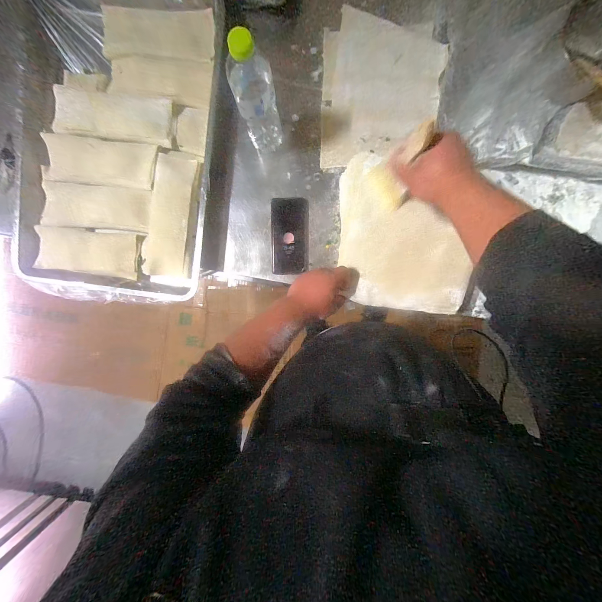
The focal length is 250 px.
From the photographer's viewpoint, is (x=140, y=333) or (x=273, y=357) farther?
(x=140, y=333)

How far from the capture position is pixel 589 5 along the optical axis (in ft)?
1.514

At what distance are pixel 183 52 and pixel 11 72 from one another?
333 mm

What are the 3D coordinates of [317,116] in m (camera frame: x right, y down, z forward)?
(0.035, -0.387, 0.531)

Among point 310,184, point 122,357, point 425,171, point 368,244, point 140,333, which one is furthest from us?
point 140,333

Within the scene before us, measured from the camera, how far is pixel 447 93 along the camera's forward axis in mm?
490

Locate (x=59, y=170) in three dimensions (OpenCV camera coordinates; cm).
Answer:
(-50.5, -27.3, 53.1)

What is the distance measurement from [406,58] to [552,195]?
16.36 inches

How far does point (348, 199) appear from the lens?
514mm

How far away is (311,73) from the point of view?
528 mm

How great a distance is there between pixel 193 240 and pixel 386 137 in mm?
459

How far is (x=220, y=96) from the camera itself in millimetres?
491

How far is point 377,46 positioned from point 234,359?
0.659 meters

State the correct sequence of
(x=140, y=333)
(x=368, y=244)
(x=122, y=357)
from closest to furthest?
(x=368, y=244) → (x=122, y=357) → (x=140, y=333)

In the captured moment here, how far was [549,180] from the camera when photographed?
53.0 centimetres

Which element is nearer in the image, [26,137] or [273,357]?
[273,357]

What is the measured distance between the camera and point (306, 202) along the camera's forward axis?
0.547m

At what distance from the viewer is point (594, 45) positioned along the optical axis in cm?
48.4

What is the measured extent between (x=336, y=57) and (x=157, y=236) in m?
0.512

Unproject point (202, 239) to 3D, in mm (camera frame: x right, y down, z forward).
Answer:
(-204, -127, 523)

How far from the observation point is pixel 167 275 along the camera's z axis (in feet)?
1.790

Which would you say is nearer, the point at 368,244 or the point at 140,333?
the point at 368,244

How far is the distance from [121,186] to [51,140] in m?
0.185
